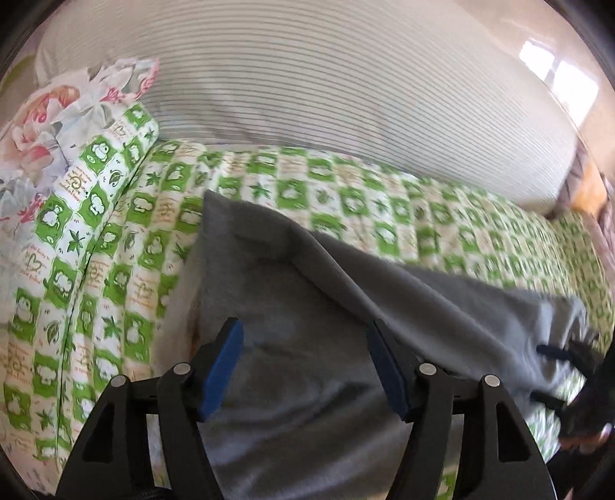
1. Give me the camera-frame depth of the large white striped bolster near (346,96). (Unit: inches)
11.9 in.
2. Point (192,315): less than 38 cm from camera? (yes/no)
Yes.
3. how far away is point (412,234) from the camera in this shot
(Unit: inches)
11.6 in.
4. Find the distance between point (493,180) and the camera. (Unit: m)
0.406 m.
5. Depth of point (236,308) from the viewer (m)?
0.176 m.
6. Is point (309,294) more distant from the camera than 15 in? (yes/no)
No.
